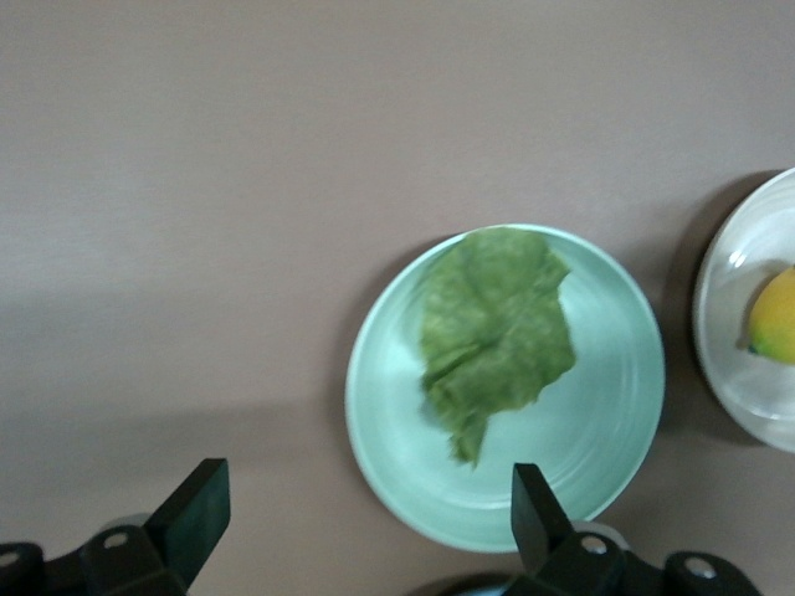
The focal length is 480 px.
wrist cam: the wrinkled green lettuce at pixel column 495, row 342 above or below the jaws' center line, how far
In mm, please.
28 up
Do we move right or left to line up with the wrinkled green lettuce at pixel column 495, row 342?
right
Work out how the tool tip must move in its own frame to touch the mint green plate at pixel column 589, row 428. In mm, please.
132 to the right, 32 down, 144 forward
